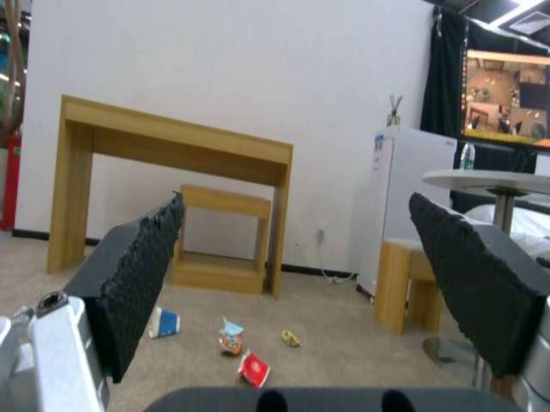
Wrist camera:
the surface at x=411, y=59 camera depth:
2.59 meters
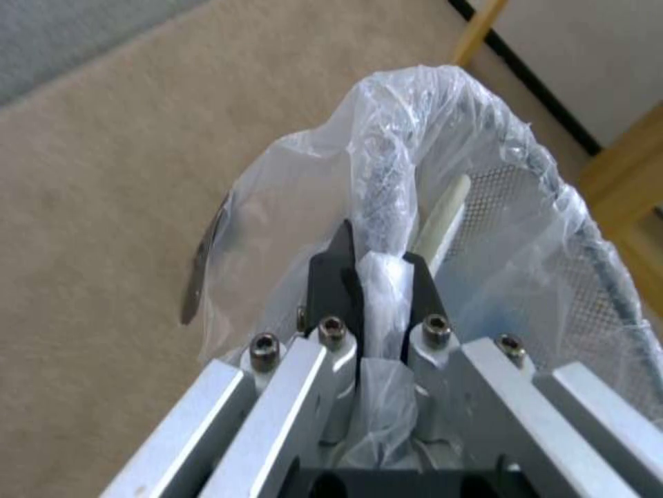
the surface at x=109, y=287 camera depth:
0.40 meters
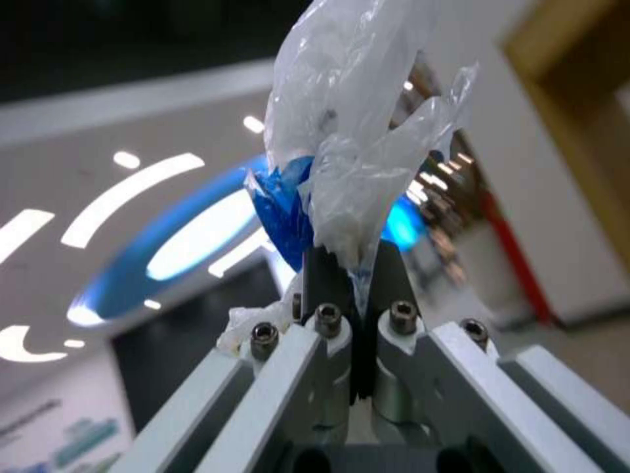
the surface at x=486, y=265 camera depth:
1.75 meters
